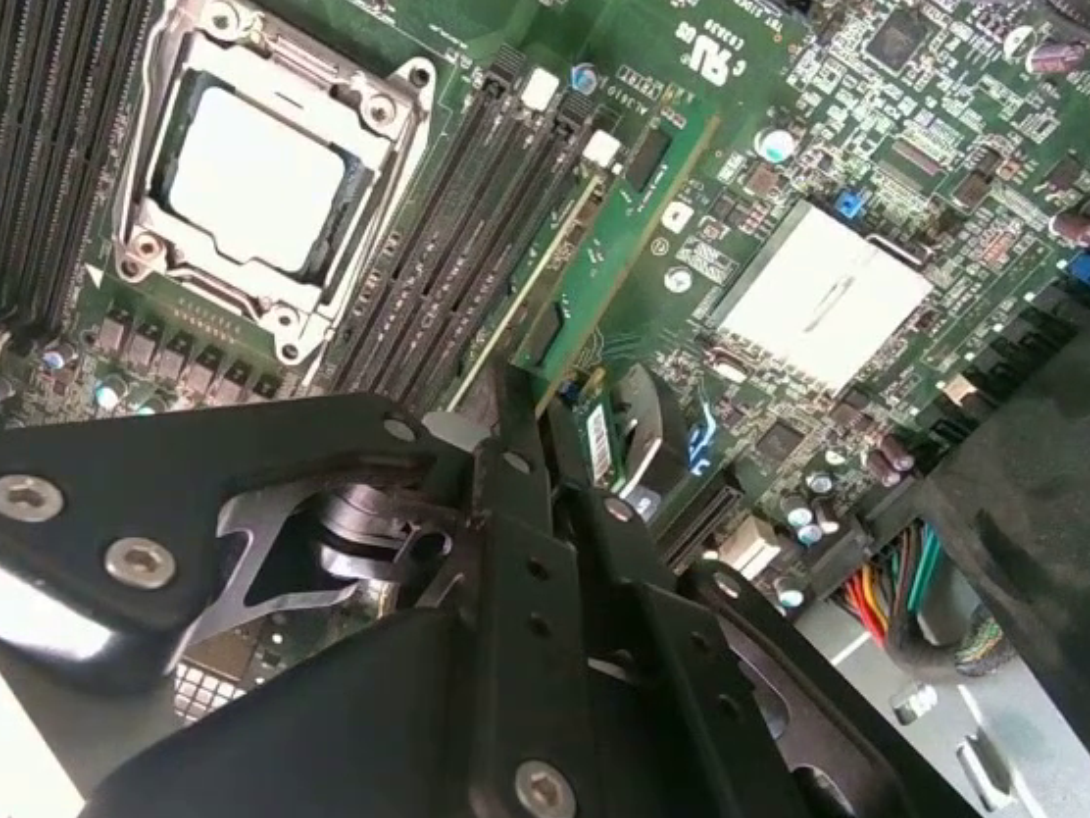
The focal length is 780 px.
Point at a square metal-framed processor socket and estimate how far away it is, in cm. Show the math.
Location: (275, 153)
Edges: (217, 303), (307, 35)
Size in pixels = sqrt((307 - 217)**2 + (303 - 35)**2) = 283 px
Real size ~ 8.2 cm
Distance = focal length * real size / size in pixels = 780 * 8.2 / 283 = 22.6 cm
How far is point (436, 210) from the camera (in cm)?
22.5
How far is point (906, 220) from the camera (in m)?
0.22
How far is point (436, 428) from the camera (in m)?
0.14
